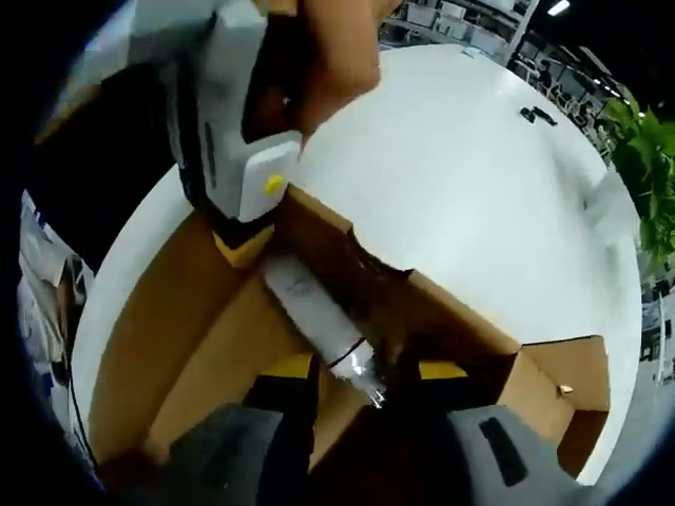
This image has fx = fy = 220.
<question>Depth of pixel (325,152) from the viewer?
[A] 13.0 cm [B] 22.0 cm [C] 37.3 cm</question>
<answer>B</answer>
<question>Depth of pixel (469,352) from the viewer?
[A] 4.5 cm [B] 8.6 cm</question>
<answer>B</answer>
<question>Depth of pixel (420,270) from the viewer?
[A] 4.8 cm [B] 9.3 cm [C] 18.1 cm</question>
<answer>C</answer>
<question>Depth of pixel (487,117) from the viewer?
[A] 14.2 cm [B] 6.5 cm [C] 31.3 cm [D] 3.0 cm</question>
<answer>C</answer>
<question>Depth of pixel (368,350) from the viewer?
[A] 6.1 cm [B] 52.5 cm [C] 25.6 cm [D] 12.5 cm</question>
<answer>D</answer>
